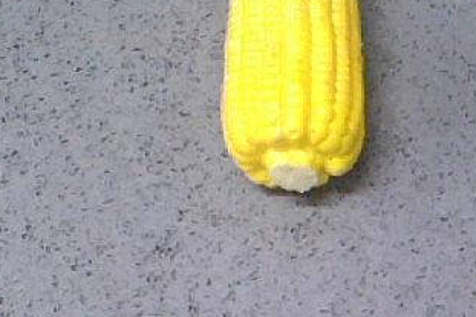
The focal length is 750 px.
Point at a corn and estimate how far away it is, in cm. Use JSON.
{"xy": [296, 78], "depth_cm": 25.5}
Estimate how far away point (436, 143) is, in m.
0.300
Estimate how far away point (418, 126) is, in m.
0.304
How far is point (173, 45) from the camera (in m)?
0.318
